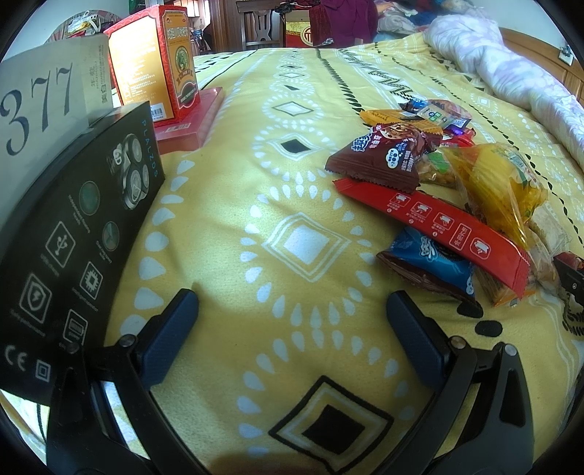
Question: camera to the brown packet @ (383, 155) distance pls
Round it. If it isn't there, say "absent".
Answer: 0.13 m

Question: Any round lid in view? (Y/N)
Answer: N

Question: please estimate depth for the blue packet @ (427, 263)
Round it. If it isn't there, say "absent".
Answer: 0.09 m

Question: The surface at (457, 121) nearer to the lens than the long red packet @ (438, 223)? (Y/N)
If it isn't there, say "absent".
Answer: N

